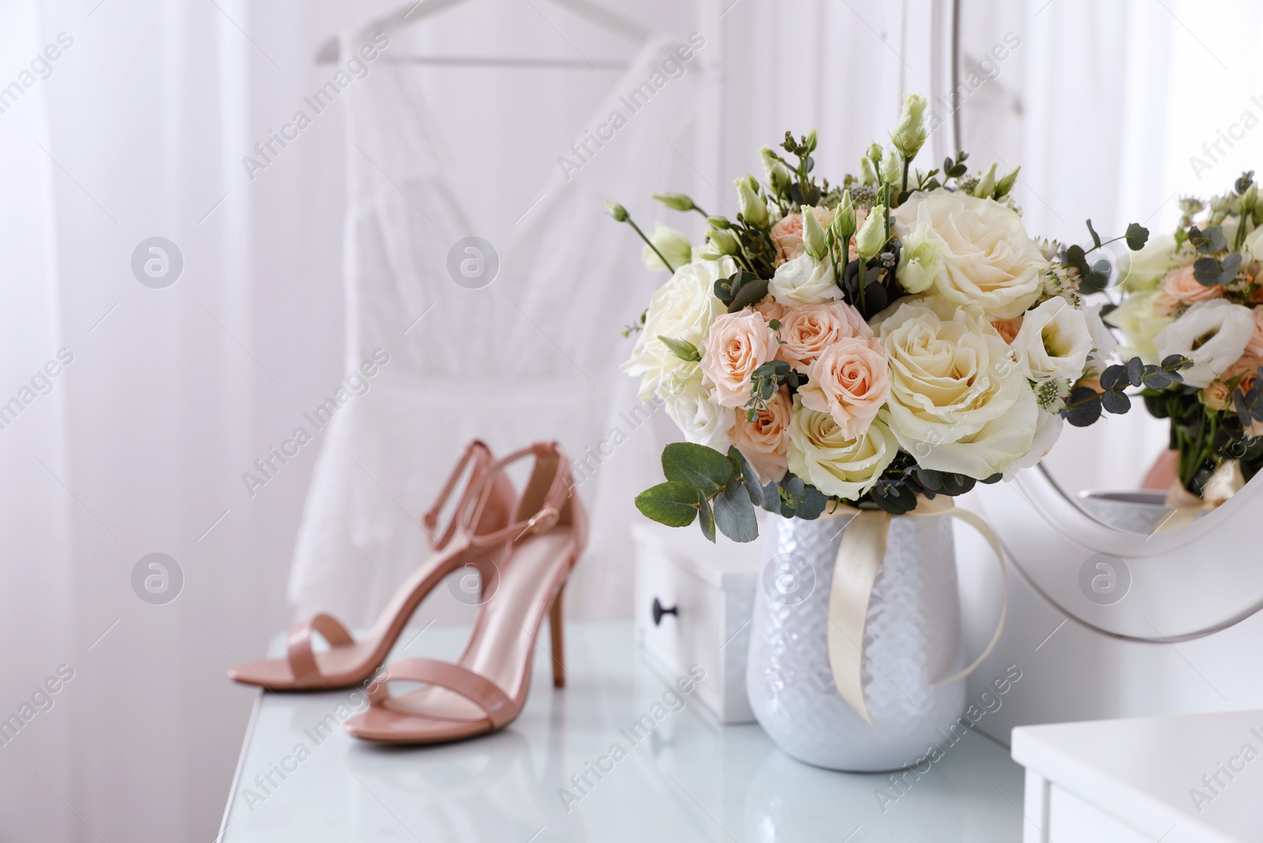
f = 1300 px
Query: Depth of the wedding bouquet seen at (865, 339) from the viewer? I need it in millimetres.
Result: 776mm
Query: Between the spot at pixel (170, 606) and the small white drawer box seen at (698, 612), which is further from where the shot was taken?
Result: the spot at pixel (170, 606)
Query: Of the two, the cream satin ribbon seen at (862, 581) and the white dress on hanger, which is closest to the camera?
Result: the cream satin ribbon
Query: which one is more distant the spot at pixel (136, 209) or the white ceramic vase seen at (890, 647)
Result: the spot at pixel (136, 209)
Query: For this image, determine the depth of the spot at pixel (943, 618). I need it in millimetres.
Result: 907mm
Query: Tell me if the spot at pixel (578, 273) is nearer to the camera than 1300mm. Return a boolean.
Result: false
